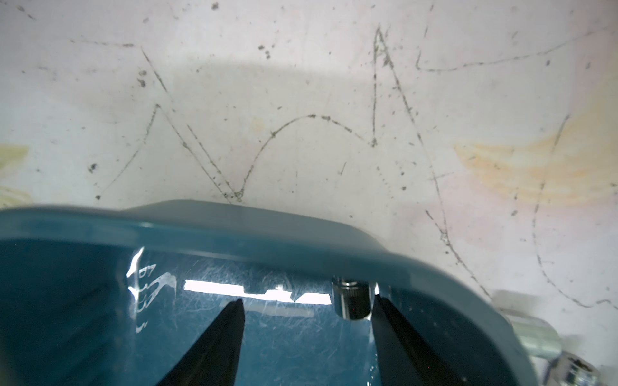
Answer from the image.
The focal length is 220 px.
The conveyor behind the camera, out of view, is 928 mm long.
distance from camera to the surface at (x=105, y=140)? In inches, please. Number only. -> 4.1
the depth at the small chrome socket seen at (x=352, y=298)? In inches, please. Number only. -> 3.9
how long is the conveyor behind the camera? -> The conveyor is 928 mm long.
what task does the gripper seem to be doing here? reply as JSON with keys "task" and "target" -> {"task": "picking up or placing a small part at the bin", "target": "small shiny metal cylinder"}
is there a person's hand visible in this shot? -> No, there's no hand in view.
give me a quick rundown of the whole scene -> Two dark gripper fingers reach over a blue plastic bin, with a small shiny metal cylinder near their tips. The bin sits on a pale surface covered in dark scratchy lines and specks, with some yellowish stains. More metallic cylindrical pieces are partly visible outside the bin at the lower right.
